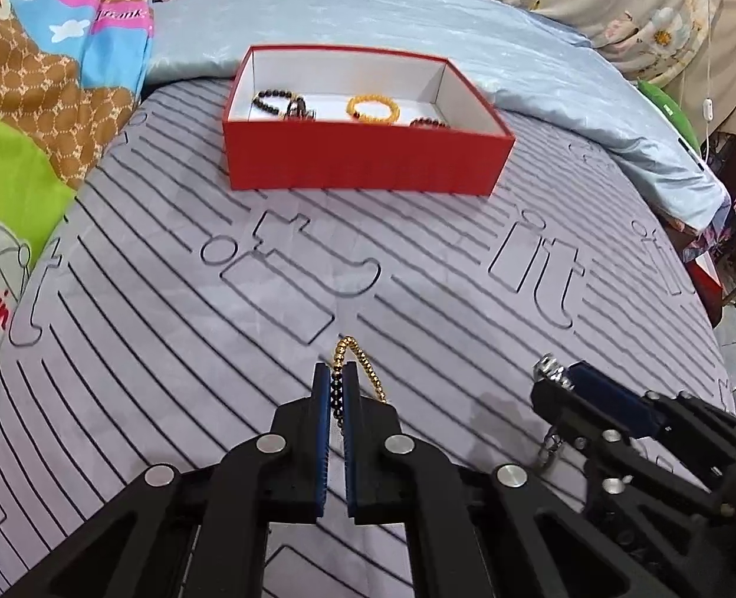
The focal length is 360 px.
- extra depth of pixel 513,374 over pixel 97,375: 5.1 centimeters
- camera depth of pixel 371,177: 27.5 centimeters
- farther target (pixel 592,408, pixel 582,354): pixel 582,354
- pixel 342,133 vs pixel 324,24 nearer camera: pixel 342,133
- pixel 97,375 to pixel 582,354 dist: 32.6 centimeters
